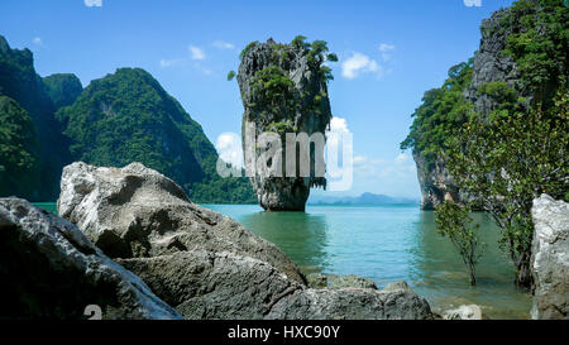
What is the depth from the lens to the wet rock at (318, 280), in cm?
691.8
